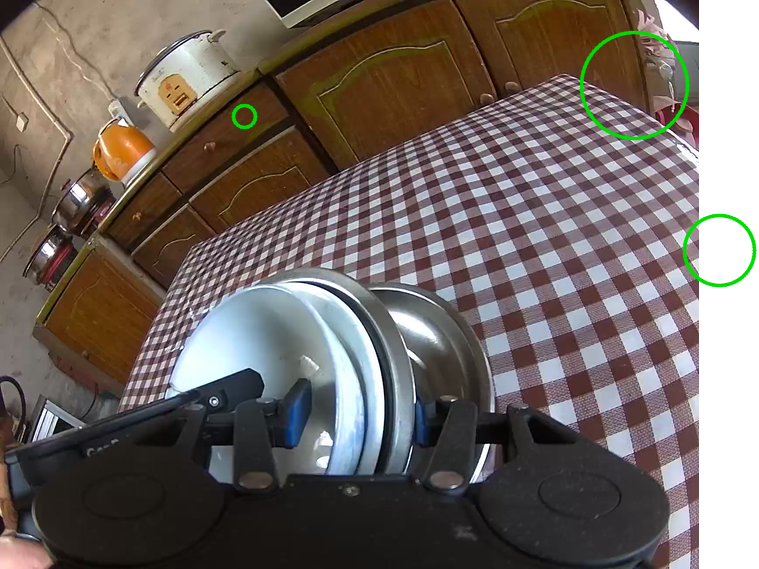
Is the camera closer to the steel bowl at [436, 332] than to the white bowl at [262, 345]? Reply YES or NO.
NO
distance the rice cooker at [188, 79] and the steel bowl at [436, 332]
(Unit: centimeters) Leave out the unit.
87.1
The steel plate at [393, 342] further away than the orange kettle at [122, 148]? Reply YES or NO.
NO
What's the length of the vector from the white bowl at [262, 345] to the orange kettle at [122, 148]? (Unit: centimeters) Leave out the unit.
105.5
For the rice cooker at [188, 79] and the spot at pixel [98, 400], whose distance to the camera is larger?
spot at pixel [98, 400]
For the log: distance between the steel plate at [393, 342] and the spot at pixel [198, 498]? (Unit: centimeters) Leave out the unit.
9.5
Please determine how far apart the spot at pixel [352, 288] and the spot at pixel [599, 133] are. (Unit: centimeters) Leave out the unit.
38.1
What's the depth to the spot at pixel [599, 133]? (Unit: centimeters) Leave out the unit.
26.5
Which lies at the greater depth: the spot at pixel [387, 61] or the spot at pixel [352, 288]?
spot at pixel [387, 61]
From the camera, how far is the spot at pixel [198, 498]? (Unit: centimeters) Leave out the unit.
5.0
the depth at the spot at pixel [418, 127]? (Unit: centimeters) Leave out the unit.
57.7
